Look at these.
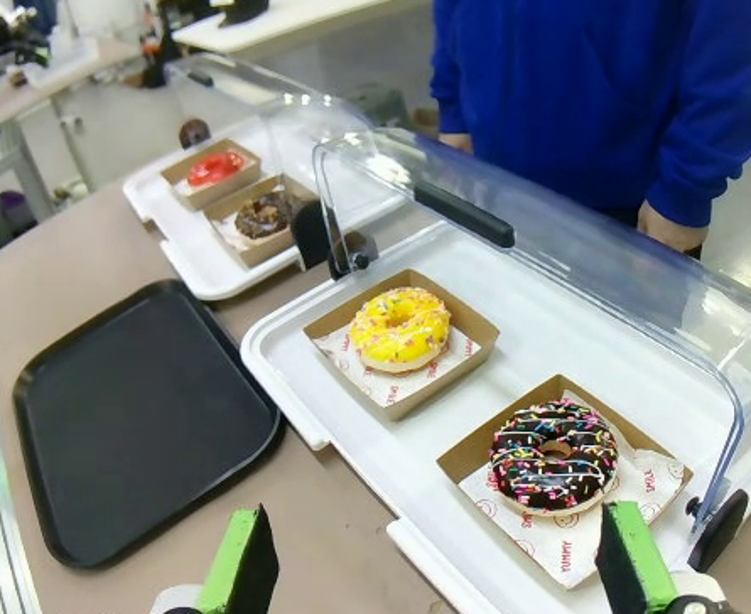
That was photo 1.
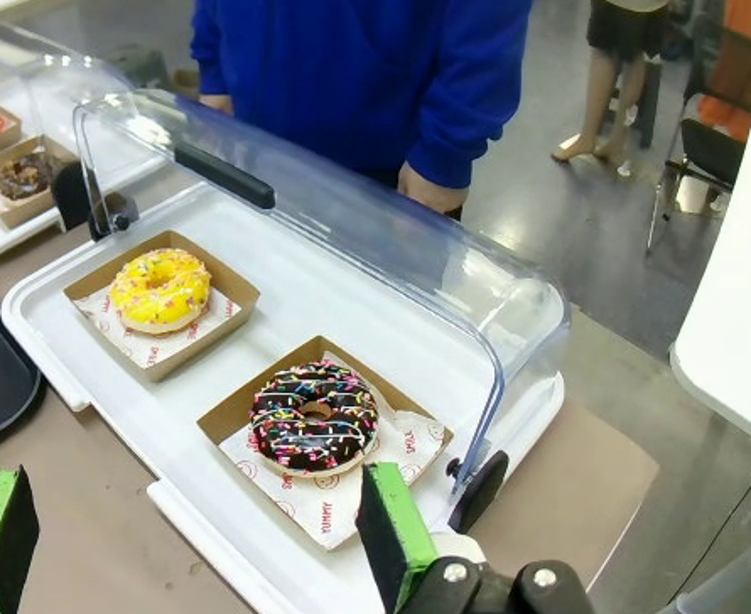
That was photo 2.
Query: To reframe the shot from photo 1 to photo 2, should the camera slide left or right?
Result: Right.
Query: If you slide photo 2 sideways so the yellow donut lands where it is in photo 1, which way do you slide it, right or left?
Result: Right.
